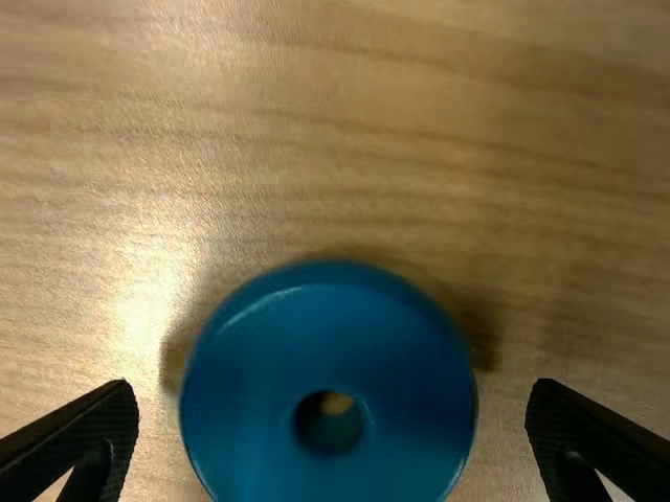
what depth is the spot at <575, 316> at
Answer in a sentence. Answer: The distance from the camera to the spot at <575, 316> is 10.0 centimeters.
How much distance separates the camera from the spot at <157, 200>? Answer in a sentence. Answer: The spot at <157, 200> appears at a camera distance of 9.7 centimeters.
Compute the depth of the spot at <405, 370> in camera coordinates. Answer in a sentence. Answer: From the look of it, the spot at <405, 370> is 8.3 centimeters from the camera.
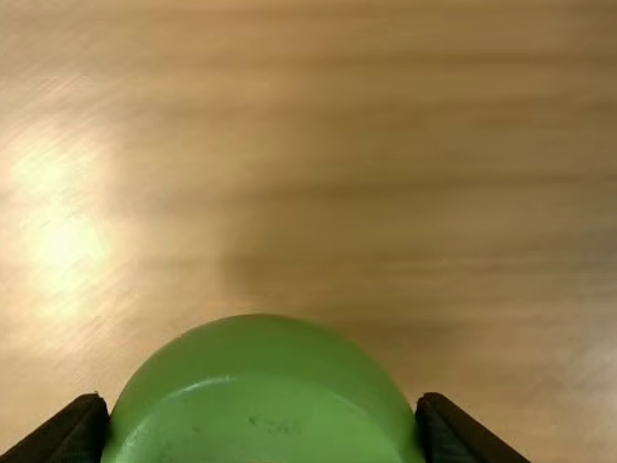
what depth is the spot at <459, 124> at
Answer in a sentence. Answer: The distance from the camera to the spot at <459, 124> is 11.3 centimeters.
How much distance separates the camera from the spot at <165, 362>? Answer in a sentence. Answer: The spot at <165, 362> appears at a camera distance of 8.0 centimeters.
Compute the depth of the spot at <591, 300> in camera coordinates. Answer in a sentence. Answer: From the look of it, the spot at <591, 300> is 12.7 centimeters from the camera.
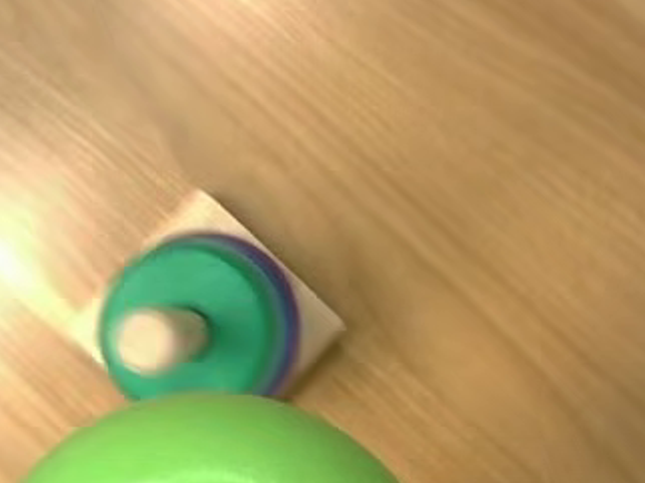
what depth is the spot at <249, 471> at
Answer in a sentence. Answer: The distance from the camera to the spot at <249, 471> is 7.3 centimeters.
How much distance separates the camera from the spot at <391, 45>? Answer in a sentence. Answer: The spot at <391, 45> appears at a camera distance of 36.1 centimeters.
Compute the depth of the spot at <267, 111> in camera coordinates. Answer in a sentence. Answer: From the look of it, the spot at <267, 111> is 35.3 centimeters from the camera.
